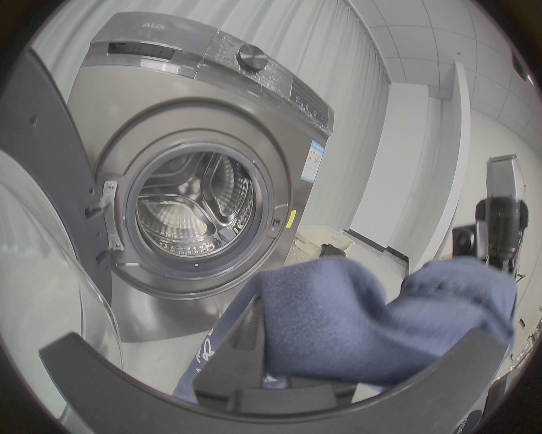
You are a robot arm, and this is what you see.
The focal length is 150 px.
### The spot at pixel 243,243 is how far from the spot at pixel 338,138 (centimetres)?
140.9 cm

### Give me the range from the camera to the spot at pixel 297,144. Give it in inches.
13.2 in

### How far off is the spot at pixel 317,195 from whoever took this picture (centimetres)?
141.0 cm

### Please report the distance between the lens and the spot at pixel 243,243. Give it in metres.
0.414 m

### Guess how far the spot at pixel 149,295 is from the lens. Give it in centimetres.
26.1 cm

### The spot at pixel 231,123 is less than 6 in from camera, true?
no

